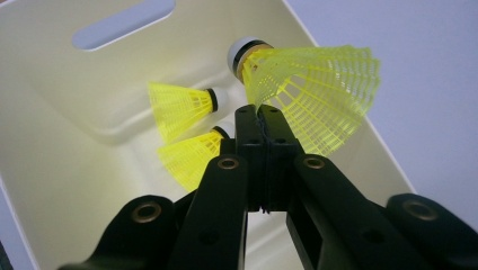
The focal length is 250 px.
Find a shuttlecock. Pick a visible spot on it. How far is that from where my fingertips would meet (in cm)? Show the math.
Where the fingertips would meet: pixel (260, 139), depth ~ 11.2 cm
Shuttlecock: pixel (186, 155), depth ~ 23.0 cm
Ahead = object depth - fingertip depth = 23.0 - 11.2 = 11.8 cm
Right of the fingertips ~ -5.9 cm
Down from the fingertips ~ 1.7 cm
Total distance = sqrt(ahead**2 + right**2 + down**2) = sqrt(11.8**2 + (-5.9)**2 + 1.7**2) = 13.3 cm
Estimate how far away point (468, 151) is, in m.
0.299
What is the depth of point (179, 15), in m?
0.212
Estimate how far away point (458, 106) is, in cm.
31.0
